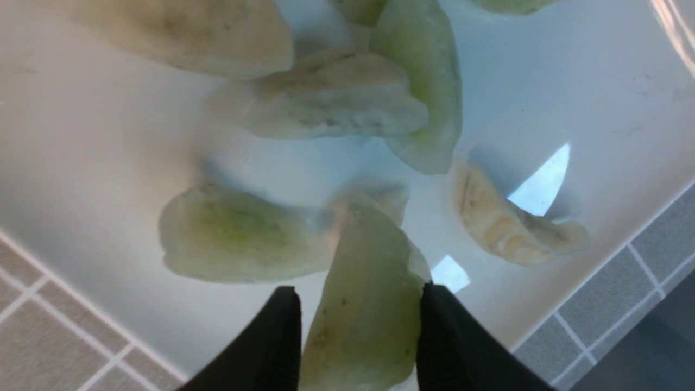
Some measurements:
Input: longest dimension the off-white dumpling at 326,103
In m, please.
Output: It's 0.063 metres long.
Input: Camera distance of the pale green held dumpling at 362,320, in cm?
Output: Close to 12.2 centimetres.
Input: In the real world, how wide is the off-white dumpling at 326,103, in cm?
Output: Roughly 2.7 centimetres.
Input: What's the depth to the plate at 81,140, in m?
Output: Somewhere near 0.154 metres.
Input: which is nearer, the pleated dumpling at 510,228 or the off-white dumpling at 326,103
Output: The off-white dumpling, it seems.
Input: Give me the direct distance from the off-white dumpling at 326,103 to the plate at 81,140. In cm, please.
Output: roughly 7.7 centimetres
